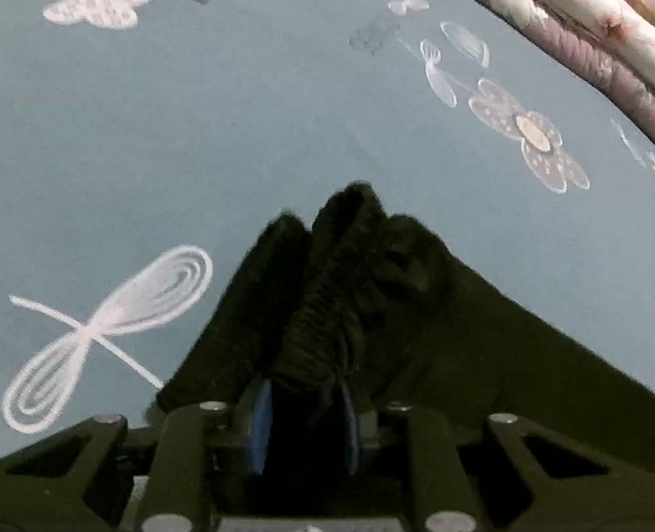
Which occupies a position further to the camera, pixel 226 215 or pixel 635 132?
pixel 635 132

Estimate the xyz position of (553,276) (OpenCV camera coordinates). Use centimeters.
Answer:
(22.9, 1.0, 44.8)

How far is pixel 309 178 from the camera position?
37.7 centimetres

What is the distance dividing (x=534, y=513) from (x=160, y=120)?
1.194 ft

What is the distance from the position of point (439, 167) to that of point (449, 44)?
0.350 meters

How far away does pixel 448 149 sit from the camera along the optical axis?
0.496 meters

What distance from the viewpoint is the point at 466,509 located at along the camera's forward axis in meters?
0.067

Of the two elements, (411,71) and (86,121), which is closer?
(86,121)

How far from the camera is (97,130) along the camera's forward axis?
31.8cm

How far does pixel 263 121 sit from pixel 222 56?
101 millimetres

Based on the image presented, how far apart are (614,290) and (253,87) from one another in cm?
45.5

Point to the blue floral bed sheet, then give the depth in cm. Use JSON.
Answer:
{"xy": [55, 126], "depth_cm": 30.3}

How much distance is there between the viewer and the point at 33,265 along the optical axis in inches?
9.51

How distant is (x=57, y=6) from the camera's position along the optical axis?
38.8 centimetres

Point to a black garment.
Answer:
(509, 353)

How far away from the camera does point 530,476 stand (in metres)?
0.075

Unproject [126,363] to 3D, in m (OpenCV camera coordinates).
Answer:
(-0.106, 0.051, 0.234)

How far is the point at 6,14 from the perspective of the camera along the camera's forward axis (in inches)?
13.88

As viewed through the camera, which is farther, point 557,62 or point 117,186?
point 557,62
